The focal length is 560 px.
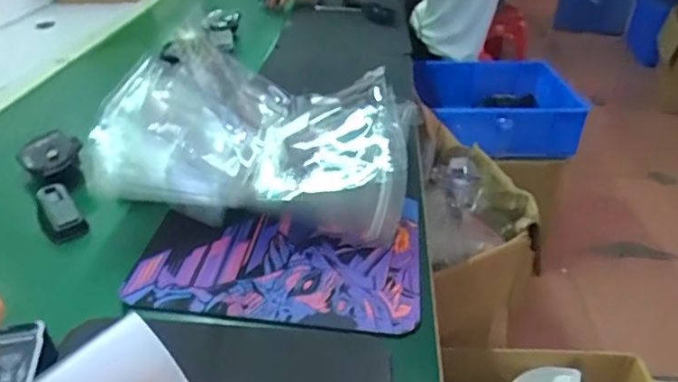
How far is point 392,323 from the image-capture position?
1.723 feet

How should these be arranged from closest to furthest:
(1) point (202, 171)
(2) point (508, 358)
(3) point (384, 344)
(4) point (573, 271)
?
(3) point (384, 344)
(1) point (202, 171)
(2) point (508, 358)
(4) point (573, 271)

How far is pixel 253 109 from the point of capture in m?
0.733

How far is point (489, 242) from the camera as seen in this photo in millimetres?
1103

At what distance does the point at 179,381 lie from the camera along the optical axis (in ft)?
0.759

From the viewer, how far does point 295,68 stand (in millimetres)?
1592

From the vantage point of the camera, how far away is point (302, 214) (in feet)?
2.056

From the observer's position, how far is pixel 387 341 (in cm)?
51.4

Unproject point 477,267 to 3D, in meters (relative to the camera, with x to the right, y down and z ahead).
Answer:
(0.258, 0.142, 1.037)

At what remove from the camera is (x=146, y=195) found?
0.616m

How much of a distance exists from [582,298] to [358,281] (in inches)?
49.59

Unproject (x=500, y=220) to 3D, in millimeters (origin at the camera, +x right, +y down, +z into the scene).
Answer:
(328, 60, 1132)

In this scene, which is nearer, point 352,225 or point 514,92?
point 352,225

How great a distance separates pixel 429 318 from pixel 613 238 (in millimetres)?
1418

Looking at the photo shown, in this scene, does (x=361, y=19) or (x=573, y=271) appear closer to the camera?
(x=361, y=19)

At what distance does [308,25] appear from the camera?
146.2cm

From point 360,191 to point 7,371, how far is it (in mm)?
361

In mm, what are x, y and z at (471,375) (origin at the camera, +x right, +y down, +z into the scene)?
(225, 315, 948)

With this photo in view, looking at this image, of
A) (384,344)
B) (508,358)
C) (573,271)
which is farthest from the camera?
(573,271)

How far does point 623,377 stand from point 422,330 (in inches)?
22.13

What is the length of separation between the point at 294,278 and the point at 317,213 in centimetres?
8.8

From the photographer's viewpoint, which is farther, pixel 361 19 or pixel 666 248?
pixel 666 248

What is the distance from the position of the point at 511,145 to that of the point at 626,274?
594mm
